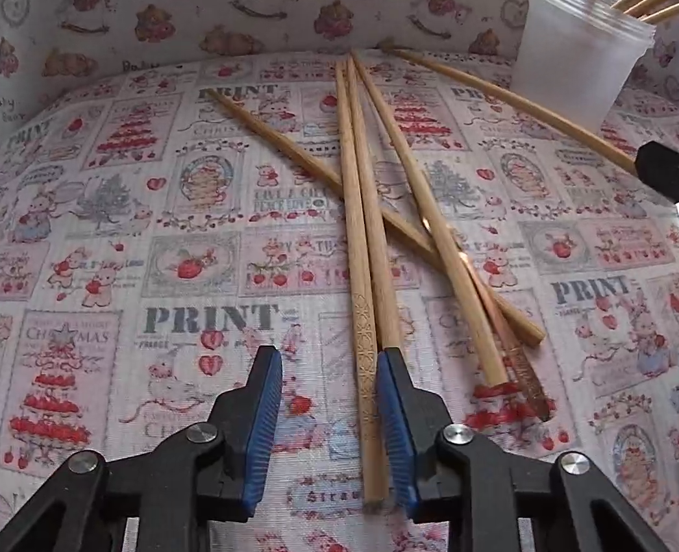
[INFO] farther from camera (pixel x=100, y=372 vs pixel x=446, y=301): pixel x=446, y=301
[INFO] distance from camera to pixel x=108, y=402: 12.5 cm
[INFO] depth to pixel x=252, y=177: 19.2 cm
[INFO] larger camera distance pixel x=583, y=175 or pixel x=518, y=372: pixel x=583, y=175
[INFO] pixel x=100, y=372–pixel x=583, y=175 distance: 28.3 cm
